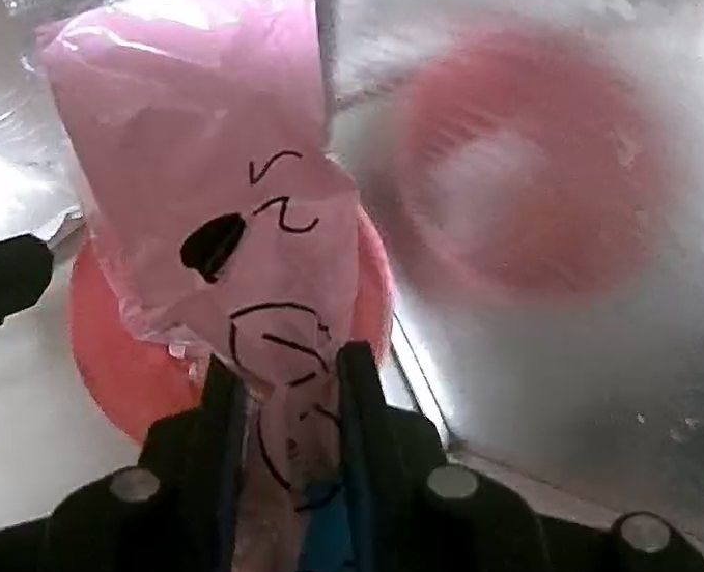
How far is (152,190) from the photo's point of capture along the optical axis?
0.382 feet

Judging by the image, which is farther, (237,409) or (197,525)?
(237,409)

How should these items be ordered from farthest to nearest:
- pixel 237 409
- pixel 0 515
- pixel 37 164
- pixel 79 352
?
pixel 0 515 > pixel 37 164 > pixel 79 352 > pixel 237 409

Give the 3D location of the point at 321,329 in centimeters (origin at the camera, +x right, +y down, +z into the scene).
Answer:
(-0.6, 0.8, 11.9)

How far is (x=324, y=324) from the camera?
12.0 centimetres

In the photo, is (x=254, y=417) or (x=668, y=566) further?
(x=254, y=417)

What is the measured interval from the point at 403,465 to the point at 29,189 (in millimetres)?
502

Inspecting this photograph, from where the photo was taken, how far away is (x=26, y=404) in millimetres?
590

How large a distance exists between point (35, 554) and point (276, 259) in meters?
0.070

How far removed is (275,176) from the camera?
0.121 meters

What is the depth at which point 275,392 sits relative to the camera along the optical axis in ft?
0.365

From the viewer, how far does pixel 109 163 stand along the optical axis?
115mm

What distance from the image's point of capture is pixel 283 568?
0.334 feet

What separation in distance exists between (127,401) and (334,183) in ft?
1.118

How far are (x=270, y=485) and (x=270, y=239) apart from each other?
46mm

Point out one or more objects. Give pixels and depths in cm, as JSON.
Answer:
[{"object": "bin", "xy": [107, 352], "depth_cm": 42.9}]

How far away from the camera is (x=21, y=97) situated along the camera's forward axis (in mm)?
421

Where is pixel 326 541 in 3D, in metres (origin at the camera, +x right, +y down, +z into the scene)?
(-0.004, 0.045, 0.105)
